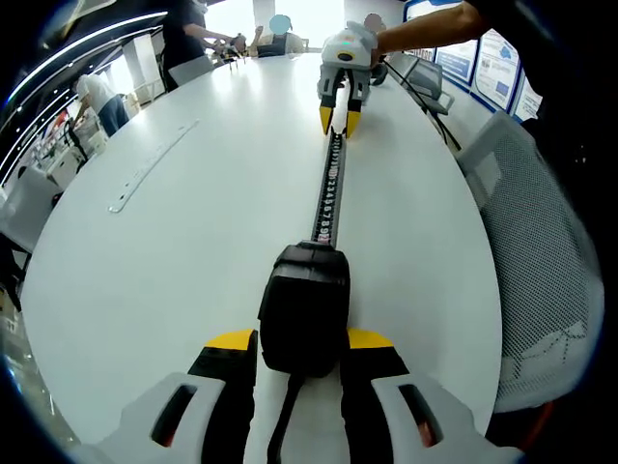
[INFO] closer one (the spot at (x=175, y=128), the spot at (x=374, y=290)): The spot at (x=374, y=290)
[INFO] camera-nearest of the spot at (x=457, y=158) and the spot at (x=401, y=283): The spot at (x=401, y=283)
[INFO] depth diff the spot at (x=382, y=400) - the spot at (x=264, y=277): -0.140m
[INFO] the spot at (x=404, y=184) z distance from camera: 0.260m
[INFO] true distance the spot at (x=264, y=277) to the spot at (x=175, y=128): 0.497m
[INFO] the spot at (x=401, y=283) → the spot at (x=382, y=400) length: 0.149m
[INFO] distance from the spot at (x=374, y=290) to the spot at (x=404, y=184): 0.168m
